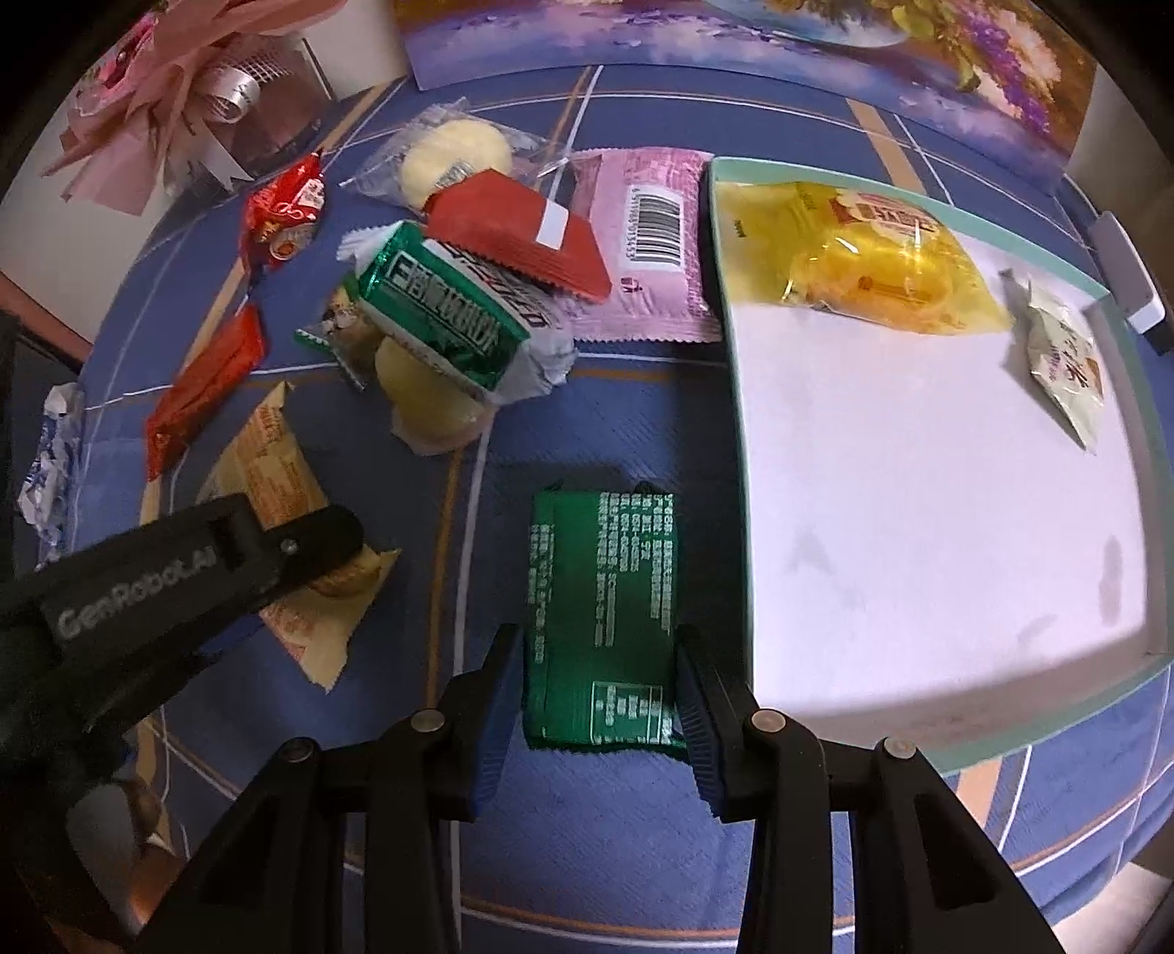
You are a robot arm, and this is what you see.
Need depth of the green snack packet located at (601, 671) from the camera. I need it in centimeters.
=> 10.0 centimeters
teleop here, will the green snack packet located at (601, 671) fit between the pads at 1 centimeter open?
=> no
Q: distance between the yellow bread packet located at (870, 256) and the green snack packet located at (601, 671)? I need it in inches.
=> 6.0 inches
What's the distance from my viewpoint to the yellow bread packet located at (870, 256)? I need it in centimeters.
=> 11.0 centimeters
